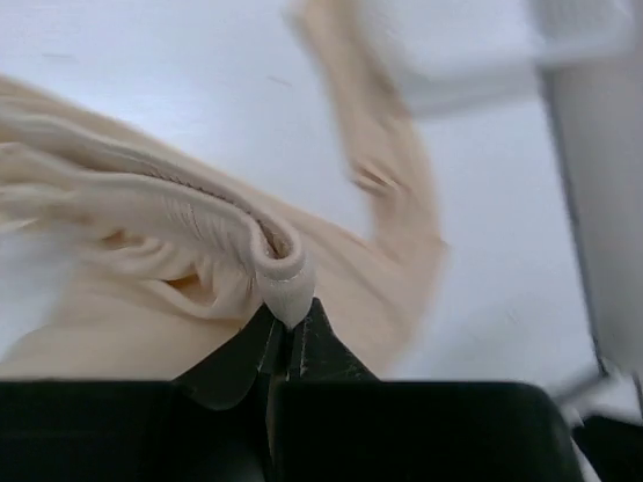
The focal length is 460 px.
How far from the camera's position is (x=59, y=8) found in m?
0.401

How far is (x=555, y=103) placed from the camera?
26.32 inches

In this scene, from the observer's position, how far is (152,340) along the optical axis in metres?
0.399

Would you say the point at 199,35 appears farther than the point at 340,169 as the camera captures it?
No

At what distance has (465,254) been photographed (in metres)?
0.589

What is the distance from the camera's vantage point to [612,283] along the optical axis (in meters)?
0.691

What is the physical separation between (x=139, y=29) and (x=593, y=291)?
714 mm

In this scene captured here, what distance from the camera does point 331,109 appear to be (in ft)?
1.684

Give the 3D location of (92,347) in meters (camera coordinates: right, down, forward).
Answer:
(-0.200, 0.092, 0.387)

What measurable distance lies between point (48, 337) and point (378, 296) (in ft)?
1.109

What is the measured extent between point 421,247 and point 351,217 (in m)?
0.102

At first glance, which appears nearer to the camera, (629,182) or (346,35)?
(346,35)

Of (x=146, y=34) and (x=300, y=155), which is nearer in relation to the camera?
(x=146, y=34)

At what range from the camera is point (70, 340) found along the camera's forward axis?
385 millimetres

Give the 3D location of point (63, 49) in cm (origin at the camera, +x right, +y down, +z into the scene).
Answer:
(-23.0, -17.1, 40.1)

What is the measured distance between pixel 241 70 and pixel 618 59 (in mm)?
481

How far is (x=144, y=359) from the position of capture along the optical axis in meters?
0.395

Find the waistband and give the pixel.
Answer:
(279, 245)
